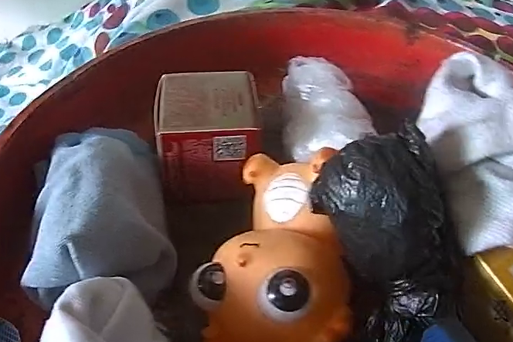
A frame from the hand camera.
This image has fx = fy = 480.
Question: Which way, right or left, would the blue-grey sock at (x=98, y=218) travel in the picture if someone kicked it straight at the orange toy?
Answer: right

Question: With pixel rows counted downward from the top edge, which has the smaller row number, the blue-grey sock at (x=98, y=218) or the orange toy?
Answer: the blue-grey sock

Question: With x increasing rightward in the image, would sorting the list [the blue-grey sock at (x=98, y=218), the orange toy] by ascending x leave it unchanged?
Answer: yes

